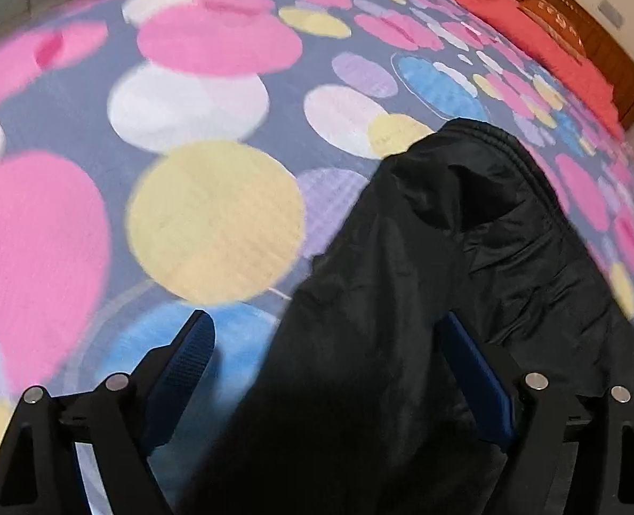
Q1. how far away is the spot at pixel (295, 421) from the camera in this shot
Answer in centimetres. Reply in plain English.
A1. Close to 11.7 cm.

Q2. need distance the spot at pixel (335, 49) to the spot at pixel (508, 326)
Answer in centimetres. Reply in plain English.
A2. They're about 31.8 cm apart.

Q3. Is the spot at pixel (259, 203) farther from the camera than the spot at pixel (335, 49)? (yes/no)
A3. No

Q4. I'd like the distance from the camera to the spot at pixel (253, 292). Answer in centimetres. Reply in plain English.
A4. Around 16.5 cm.

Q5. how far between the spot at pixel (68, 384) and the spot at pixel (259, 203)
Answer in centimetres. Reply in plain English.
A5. It's about 14.5 cm.

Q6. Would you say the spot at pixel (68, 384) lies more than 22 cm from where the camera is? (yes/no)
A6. No

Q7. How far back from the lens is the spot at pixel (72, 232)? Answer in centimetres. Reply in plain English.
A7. I'd say 14.0 cm.

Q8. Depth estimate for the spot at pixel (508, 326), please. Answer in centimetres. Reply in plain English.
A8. 15.8 cm, roughly.

